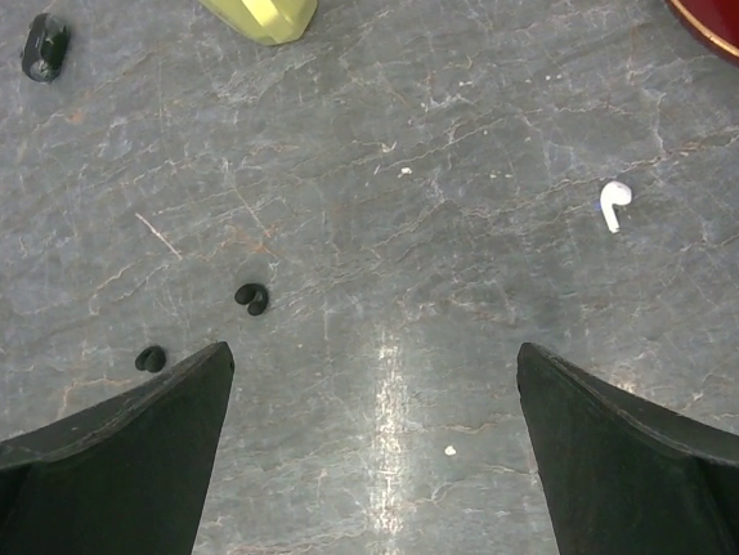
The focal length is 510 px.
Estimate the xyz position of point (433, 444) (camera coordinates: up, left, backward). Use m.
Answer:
(-0.117, -0.044, -0.348)

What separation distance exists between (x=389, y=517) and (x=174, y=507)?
0.279m

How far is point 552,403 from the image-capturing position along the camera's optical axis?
0.116 metres

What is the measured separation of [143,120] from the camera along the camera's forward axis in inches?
18.55

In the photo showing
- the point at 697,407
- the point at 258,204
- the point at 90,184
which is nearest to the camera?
the point at 697,407

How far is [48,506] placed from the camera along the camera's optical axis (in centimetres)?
6.7

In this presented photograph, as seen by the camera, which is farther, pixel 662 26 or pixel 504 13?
pixel 504 13

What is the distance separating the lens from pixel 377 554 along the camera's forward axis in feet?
1.156

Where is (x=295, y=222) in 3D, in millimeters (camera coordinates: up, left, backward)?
(44, 59, -404)

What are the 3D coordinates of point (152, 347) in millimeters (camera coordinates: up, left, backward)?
(-60, 186, -433)

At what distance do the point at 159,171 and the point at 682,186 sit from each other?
416 millimetres

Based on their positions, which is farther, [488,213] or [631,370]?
[488,213]

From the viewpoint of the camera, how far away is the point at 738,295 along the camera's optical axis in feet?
0.966

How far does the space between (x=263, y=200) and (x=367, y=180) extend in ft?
0.301

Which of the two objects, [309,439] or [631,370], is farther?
[309,439]

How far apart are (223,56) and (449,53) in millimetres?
204

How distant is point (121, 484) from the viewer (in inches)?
3.37

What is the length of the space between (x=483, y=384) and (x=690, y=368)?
126mm

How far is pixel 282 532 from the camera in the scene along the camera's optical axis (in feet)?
1.244

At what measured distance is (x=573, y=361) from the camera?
323 mm

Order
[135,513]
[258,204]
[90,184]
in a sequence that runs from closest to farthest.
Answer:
[135,513] → [258,204] → [90,184]

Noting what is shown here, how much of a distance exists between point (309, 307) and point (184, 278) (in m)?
0.123

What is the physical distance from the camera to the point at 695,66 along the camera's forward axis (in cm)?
31.6
